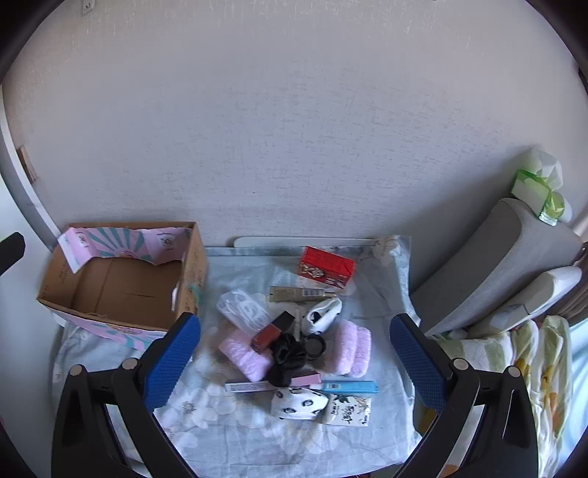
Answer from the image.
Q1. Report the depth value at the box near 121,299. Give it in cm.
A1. Looks like 32 centimeters.

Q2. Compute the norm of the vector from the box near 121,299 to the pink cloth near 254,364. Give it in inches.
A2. roughly 11 inches

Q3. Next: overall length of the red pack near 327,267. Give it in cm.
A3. 9 centimeters.

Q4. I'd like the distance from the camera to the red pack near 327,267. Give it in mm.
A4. The red pack near 327,267 sits about 357 millimeters away.

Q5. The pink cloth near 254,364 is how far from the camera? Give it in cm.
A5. That's 26 centimeters.

